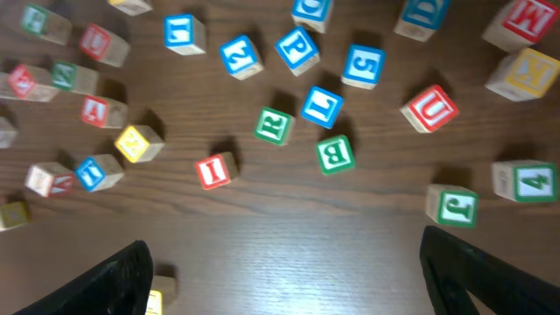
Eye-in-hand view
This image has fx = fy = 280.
Input: If the yellow block near [534, 73] were pushed straight away from the yellow cube near [14, 217], which way would it move from the camera's view, right or left?
Output: right
Input: Camera's view: is rightward or leftward the way to push the yellow-topped cube near [138, 143] so it ends up touching the yellow cube near [14, 217]?
Output: leftward
Input: Starting at the yellow block near [534, 73] in the picture, which horizontal direction leads away from the yellow-topped cube near [138, 143], left or right?
Output: right
